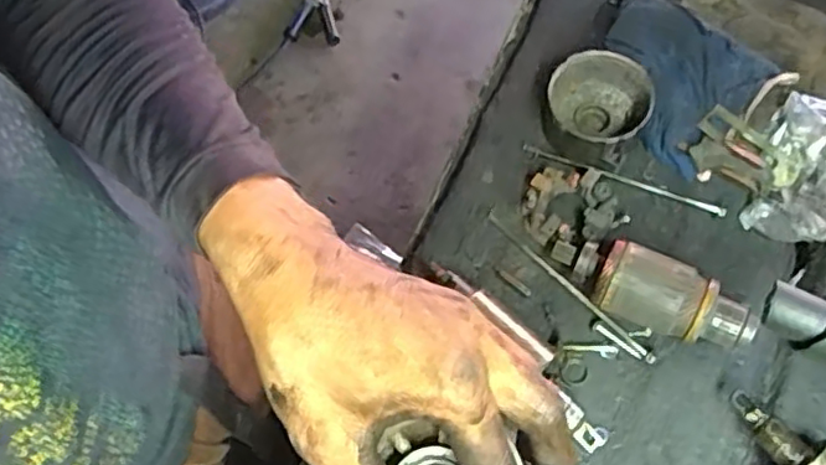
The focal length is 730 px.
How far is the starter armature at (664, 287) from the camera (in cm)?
52.7
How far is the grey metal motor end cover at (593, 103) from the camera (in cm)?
57.6
